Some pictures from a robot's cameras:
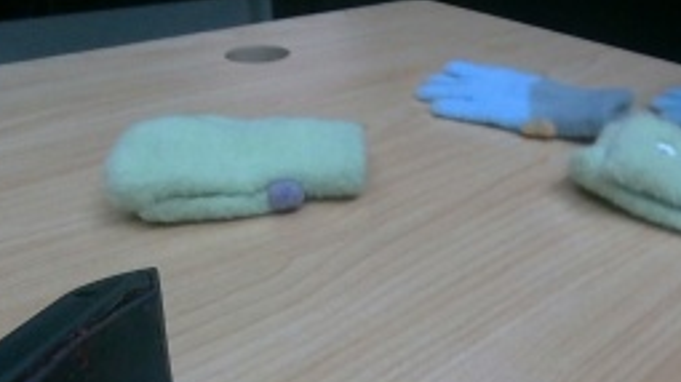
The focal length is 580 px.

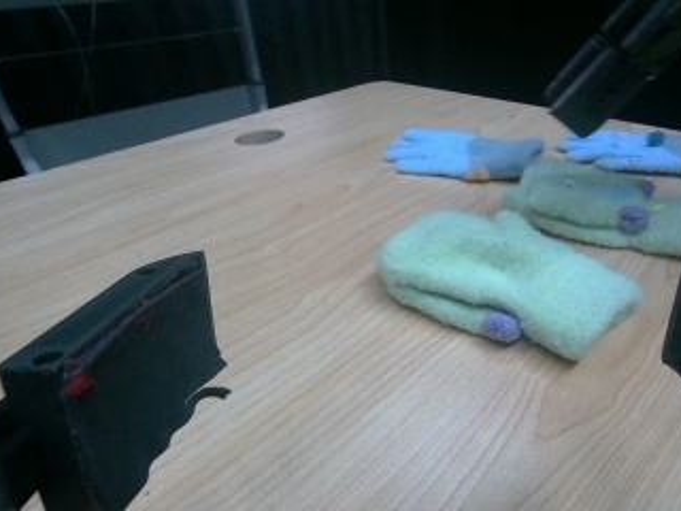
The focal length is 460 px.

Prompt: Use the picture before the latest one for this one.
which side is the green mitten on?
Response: left

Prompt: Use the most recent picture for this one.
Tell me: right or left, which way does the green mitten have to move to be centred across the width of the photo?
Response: left

